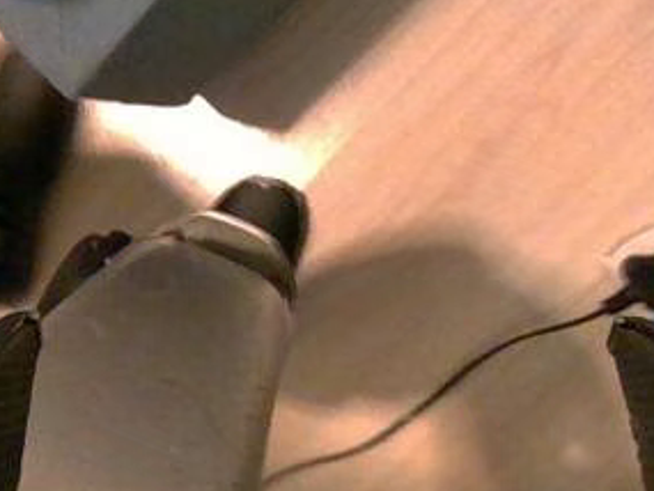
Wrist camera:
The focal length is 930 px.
[request] The spot at pixel (274, 271) and the spot at pixel (327, 26): which one is nearer to the camera? Reply in plain English.
[reply] The spot at pixel (274, 271) is the nearer one.
[request] Give the depth of the spot at pixel (590, 248) relative to the camera. Give it in centimeters. Reply in plain English.
[reply] I'd estimate 61.8 centimeters.
[request] what depth is the spot at pixel (125, 3) at
Give it in centimeters. Reply in plain English.
[reply] 32.2 centimeters, roughly.
[request] Distance from camera to the spot at pixel (432, 92): does it exceed 30 centimeters? (yes/no)
[reply] yes
[request] Kindly provide the distance between the spot at pixel (379, 67) and the spot at pixel (145, 434). Give it in centimeters. Reply in plain English.
[reply] Estimated: 48.4 centimeters.
[request] what depth is the spot at pixel (379, 67) at
Give it in centimeters. Reply in plain English.
[reply] Depth: 62.0 centimeters.
[request] Let me check the distance from the spot at pixel (432, 92) to the spot at pixel (590, 248). Give it in centimeters. Reply in plain English.
[reply] About 14.4 centimeters.
[request] What's the range from the camera to the spot at pixel (145, 434) (centimeters)? Reply in plain English.
[reply] That's 16.5 centimeters.
